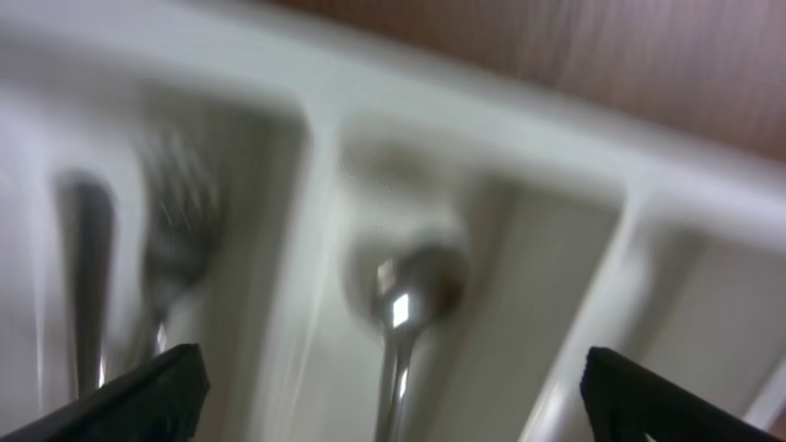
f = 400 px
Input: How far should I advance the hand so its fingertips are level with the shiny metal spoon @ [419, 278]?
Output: approx. 7.8 centimeters
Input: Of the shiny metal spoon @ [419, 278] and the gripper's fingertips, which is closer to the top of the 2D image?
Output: the shiny metal spoon @ [419, 278]
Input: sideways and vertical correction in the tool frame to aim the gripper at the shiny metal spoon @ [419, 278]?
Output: right by 1.3 centimeters; down by 2.6 centimeters
